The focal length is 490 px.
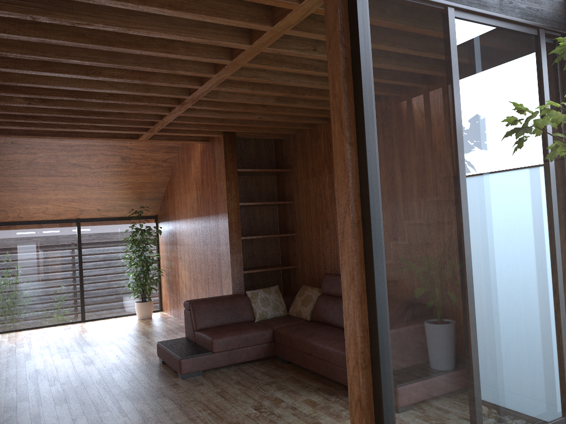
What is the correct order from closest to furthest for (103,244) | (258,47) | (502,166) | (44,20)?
1. (502,166)
2. (44,20)
3. (258,47)
4. (103,244)

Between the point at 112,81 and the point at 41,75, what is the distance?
45cm

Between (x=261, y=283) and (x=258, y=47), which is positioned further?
(x=261, y=283)

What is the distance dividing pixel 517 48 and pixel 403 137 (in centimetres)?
53

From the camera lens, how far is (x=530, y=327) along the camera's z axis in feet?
4.73

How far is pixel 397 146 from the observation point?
1900 mm

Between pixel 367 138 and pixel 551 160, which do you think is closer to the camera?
pixel 551 160

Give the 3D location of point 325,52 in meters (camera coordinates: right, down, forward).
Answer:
(0.22, -1.02, 3.06)

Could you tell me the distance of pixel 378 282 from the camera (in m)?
2.02

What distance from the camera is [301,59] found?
330 cm

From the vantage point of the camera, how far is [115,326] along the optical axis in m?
6.87

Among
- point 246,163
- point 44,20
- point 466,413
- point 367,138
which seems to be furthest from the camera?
point 246,163

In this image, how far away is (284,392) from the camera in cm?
370

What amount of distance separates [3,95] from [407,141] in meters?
2.99

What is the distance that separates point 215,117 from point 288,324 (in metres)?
2.12

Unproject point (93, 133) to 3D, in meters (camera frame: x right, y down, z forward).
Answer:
(-2.06, -0.85, 5.13)

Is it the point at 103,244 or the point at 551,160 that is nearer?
the point at 551,160

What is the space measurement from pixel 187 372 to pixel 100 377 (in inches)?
33.6

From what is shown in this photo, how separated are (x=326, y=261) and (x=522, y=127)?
386 centimetres

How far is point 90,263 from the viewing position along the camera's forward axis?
7444 millimetres

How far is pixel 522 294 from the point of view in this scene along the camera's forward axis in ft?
4.79

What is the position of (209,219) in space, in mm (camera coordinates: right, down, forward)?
(-969, 55, 5842)

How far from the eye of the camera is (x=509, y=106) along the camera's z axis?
147 cm
